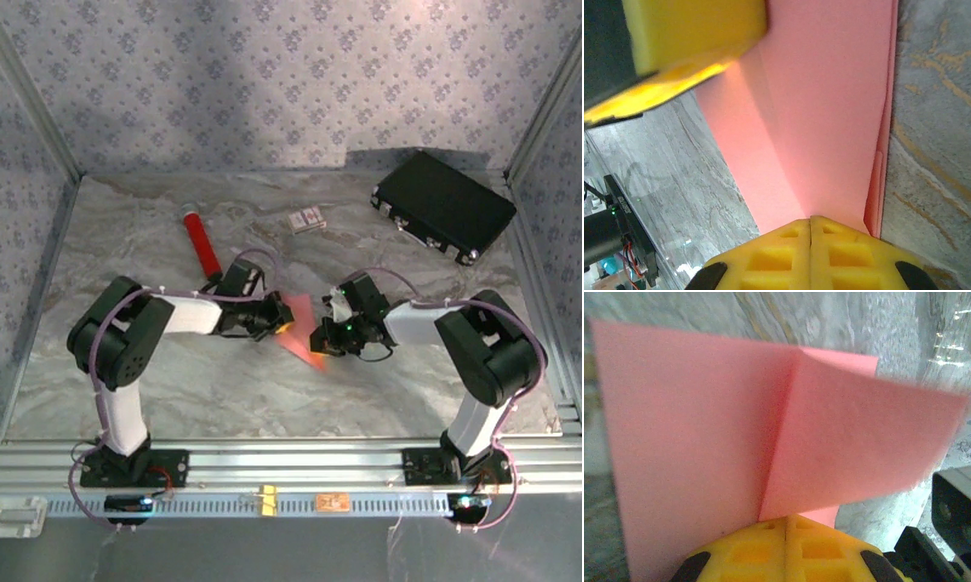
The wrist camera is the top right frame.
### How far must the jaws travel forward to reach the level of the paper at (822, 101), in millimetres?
Roughly 6 millimetres

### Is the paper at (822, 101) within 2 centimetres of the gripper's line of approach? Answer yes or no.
No

